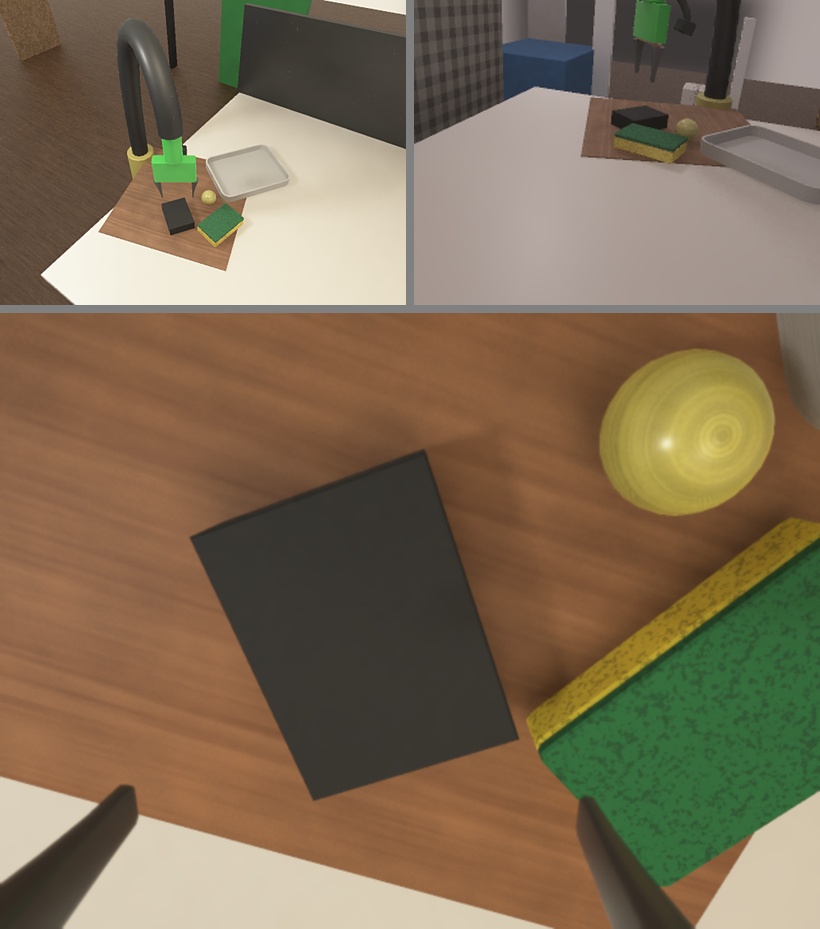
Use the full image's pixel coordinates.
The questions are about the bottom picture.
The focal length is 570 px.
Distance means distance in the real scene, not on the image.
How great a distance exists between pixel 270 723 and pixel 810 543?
184 mm

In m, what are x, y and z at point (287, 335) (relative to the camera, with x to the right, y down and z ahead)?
(-0.037, -0.084, 0.168)

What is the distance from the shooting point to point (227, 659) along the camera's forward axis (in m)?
0.201

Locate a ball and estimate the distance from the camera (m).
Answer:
[687,431], 0.137 m

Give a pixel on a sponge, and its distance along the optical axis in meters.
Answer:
(702,711), 0.176 meters

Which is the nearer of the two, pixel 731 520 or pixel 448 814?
pixel 731 520

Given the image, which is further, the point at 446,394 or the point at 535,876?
the point at 535,876

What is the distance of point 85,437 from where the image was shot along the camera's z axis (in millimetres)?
178

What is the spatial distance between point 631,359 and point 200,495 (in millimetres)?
139

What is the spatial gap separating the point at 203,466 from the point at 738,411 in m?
0.150

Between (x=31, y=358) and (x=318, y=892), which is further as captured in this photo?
(x=318, y=892)

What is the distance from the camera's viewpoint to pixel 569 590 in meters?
0.192

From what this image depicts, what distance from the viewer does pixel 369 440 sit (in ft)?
0.583

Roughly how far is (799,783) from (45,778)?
266 millimetres

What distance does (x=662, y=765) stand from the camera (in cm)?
18.2

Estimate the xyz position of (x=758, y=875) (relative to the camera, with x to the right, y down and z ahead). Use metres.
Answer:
(0.141, 0.103, 0.232)

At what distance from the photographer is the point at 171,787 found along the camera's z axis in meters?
0.218

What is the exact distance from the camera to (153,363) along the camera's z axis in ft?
0.561

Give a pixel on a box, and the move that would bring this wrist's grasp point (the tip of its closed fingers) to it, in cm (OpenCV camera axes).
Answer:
[360, 626], offset (-0.5, -3.1, 6.6)

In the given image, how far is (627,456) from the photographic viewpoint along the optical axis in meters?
0.148
